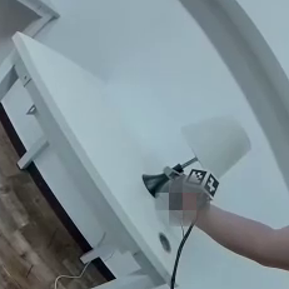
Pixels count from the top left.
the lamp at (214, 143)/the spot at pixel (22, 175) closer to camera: the lamp at (214, 143)
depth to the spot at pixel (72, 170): 45.7 centimetres
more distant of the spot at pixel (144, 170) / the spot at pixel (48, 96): the spot at pixel (144, 170)
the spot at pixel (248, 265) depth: 85.1 centimetres
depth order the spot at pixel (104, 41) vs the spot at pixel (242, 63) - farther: the spot at pixel (104, 41)
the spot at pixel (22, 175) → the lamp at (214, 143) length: 111.5 centimetres
